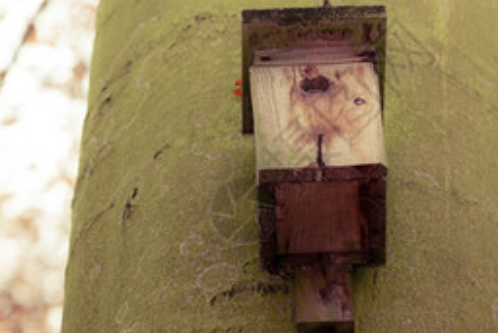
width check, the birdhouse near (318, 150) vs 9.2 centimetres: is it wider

Yes

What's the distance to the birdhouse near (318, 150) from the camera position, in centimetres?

207

